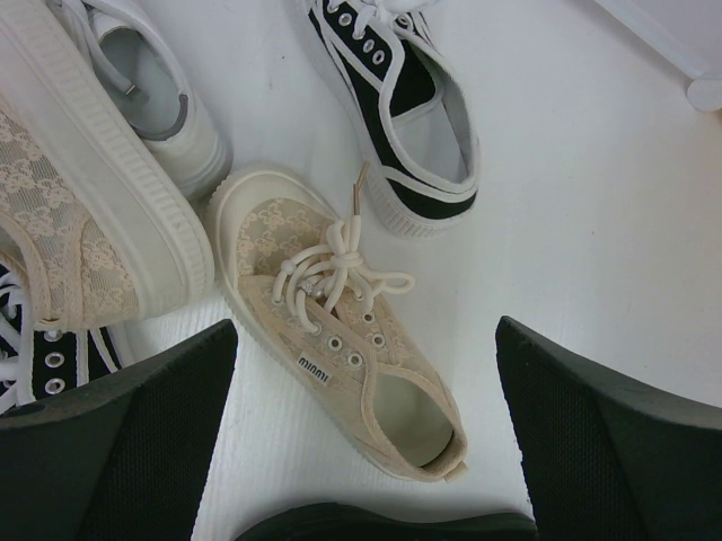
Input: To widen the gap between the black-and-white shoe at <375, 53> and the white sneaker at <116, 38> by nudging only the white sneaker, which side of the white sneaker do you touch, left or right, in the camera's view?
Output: right
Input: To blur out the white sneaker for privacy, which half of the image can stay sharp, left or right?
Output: right
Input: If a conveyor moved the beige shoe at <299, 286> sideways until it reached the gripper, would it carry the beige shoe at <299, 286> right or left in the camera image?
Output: right
